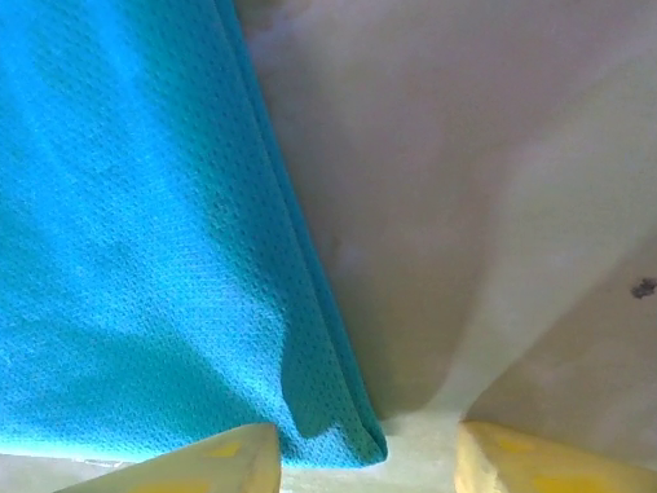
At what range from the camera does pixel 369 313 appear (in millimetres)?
88

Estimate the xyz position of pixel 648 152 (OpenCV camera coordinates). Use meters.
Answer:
(0.041, -0.012, 0.061)

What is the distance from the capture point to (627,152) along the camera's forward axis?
0.203 feet

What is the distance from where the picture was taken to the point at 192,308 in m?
0.095

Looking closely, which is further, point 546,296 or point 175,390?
point 175,390

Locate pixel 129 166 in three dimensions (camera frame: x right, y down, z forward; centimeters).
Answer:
(-3.4, -1.4, 8.9)

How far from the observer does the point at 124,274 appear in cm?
9.9

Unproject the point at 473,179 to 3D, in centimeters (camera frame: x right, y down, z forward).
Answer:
(2.1, -1.0, 7.2)

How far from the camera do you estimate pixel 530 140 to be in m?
0.067

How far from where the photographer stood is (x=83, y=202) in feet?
0.318

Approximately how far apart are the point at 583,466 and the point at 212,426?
0.230 ft

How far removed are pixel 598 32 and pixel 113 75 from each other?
71 millimetres

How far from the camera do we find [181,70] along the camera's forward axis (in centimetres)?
7.8

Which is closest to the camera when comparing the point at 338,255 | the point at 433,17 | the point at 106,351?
the point at 433,17

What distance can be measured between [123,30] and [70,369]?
0.248ft

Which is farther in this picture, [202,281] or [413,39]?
[202,281]

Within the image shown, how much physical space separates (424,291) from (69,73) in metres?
0.070

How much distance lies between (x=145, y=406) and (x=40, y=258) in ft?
0.124

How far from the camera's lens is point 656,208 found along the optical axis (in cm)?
6.3

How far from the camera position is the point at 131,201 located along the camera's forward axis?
0.092 metres

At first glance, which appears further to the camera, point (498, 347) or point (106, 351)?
point (106, 351)

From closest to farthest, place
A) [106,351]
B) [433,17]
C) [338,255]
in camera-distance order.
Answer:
[433,17]
[338,255]
[106,351]

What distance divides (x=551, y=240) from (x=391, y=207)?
2.4cm
